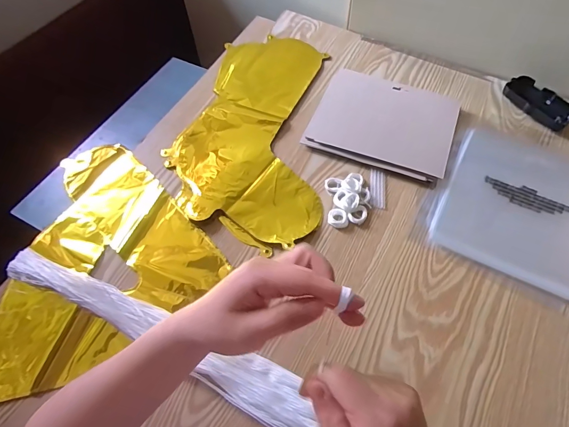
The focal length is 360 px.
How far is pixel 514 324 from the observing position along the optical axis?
0.430 metres

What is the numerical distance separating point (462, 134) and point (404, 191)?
0.445ft

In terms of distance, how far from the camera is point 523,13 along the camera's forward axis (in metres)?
0.577

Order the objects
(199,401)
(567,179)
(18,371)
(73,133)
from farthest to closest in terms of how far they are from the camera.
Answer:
(73,133)
(567,179)
(18,371)
(199,401)

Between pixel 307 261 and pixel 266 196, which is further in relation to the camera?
pixel 266 196

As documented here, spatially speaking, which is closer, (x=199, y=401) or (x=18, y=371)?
(x=199, y=401)

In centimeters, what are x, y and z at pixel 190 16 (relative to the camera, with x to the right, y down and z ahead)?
(-25.3, -53.0, 98.3)

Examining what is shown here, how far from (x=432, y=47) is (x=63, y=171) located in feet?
2.219

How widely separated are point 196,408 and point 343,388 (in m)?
0.244

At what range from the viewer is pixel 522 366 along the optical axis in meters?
0.408

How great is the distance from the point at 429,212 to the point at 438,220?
0.055ft

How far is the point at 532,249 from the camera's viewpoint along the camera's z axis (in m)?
0.470

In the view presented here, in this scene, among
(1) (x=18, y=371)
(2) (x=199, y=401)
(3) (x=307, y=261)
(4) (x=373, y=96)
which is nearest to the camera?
(3) (x=307, y=261)

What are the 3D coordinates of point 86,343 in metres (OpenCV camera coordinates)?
(-0.245, 0.160, 0.448)

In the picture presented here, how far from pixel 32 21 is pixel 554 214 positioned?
1.233 m

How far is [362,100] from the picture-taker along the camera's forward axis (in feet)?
1.975

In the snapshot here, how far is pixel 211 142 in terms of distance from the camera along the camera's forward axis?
1.876 ft

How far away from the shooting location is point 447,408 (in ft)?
1.274

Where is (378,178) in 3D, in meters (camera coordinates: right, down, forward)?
(0.140, -0.052, 0.541)

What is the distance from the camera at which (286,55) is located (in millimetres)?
684

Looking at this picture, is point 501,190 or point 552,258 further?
point 501,190

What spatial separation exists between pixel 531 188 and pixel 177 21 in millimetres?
1097

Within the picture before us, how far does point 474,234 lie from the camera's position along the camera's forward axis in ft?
1.596
